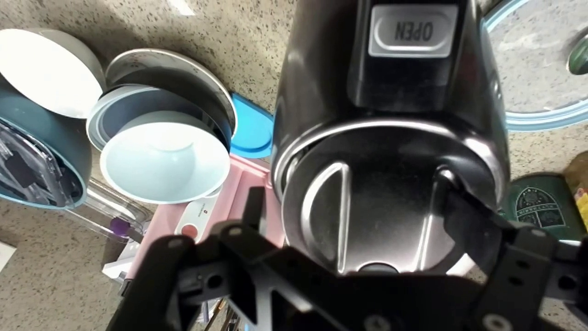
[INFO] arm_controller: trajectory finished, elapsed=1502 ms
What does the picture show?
A black gripper is in front of a shiny black appliance on a speckled surface, with bowls, a pink tray and other items around it.

Give me the range from the camera to pixel (446, 99). I need it in cm. Answer in a sentence.
I'd estimate 15.1 cm.

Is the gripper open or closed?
The gripper is open, with its fingers spread apart.

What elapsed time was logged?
1502 ms

Give me the depth of pixel (446, 185). I need it in cm. Tell me briefly.
16.0 cm.

Is distance camera to pixel (554, 271) smaller than 20 cm? (yes/no)
yes

Which is the closer of the two, pixel (421, 219) or pixel (205, 223)? Answer in a sentence.
Pixel (421, 219) is in front.

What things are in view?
There is a shiny black appliance, several bowls, a pink tray, a bright blue item, a clear round item with a pale blue rim, a dark green item with a crest, and a black gripper.

